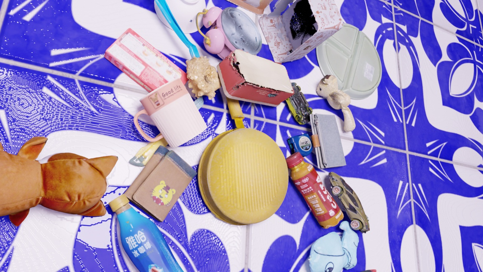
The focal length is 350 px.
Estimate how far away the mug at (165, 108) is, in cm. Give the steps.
Opposite edges: (140, 133), (193, 101)
True span ≈ 11.5 cm
Span in pixels = sqrt((193 - 140)^2 + (133 - 101)^2) = 62 px
Distance = focal length * true span / span in pixels = 350 * 11.5 / 62 = 64.9 cm
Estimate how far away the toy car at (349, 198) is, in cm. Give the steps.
Opposite edges: (329, 172), (366, 231)
True span ≈ 16.1 cm
Span in pixels = sqrt((366 - 329)^2 + (231 - 172)^2) = 70 px
Distance = focal length * true span / span in pixels = 350 * 16.1 / 70 = 80.5 cm
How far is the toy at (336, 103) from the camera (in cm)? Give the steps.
Opposite edges: (321, 79), (355, 126)
True span ≈ 14.8 cm
Span in pixels = sqrt((355 - 321)^2 + (126 - 79)^2) = 58 px
Distance = focal length * true span / span in pixels = 350 * 14.8 / 58 = 89.3 cm
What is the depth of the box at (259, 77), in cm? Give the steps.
Opposite edges: (217, 67), (293, 94)
True span ≈ 17.3 cm
Span in pixels = sqrt((293 - 217)^2 + (94 - 67)^2) = 81 px
Distance = focal length * true span / span in pixels = 350 * 17.3 / 81 = 74.8 cm
